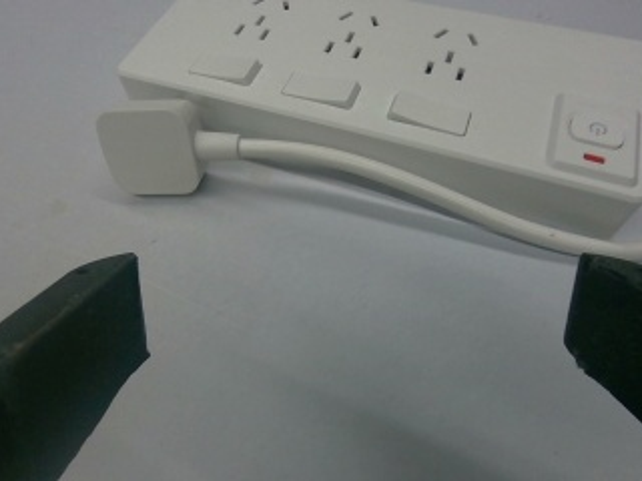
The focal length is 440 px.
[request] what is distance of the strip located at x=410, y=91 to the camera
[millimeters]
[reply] around 172 mm
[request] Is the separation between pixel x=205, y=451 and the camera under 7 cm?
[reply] no
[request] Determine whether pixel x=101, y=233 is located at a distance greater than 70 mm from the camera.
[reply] yes
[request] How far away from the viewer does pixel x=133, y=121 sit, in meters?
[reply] around 0.159 m
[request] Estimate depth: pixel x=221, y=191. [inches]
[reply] around 7.2 in
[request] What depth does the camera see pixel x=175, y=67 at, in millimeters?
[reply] around 187 mm
